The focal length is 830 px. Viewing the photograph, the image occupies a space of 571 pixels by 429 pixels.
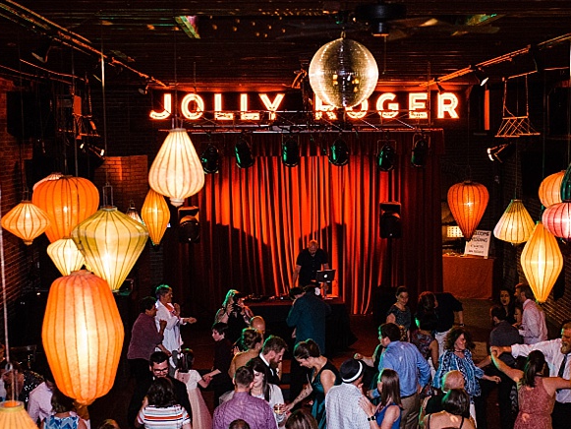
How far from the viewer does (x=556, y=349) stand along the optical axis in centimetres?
633

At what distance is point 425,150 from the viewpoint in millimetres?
10612

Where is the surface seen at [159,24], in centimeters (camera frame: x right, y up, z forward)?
(-82, 124, 552)

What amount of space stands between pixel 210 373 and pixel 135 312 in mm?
4477

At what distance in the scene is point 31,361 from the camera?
353 inches

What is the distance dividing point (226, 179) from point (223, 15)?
777 cm

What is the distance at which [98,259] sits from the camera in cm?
373

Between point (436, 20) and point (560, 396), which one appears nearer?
point (436, 20)

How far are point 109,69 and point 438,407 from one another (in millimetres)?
5604

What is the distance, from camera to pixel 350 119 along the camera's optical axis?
11099 mm

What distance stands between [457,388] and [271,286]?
7.80 meters

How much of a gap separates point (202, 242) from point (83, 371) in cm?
994

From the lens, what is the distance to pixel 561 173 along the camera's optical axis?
609cm

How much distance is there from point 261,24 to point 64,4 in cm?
122

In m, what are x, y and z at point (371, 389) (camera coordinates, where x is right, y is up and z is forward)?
(0.70, -1.42, 6.73)

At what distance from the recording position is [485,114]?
9404 mm

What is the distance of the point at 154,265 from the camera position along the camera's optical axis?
42.7ft

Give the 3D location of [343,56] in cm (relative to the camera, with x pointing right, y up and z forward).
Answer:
(24, 64, 341)

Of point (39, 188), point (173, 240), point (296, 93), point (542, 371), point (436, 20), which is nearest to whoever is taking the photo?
point (436, 20)

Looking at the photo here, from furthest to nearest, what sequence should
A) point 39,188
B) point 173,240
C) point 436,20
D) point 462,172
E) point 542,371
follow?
point 462,172 > point 173,240 > point 542,371 > point 39,188 > point 436,20

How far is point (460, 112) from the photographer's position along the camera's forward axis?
10576mm

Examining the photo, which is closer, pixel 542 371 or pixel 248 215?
pixel 542 371

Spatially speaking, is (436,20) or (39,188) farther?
(39,188)
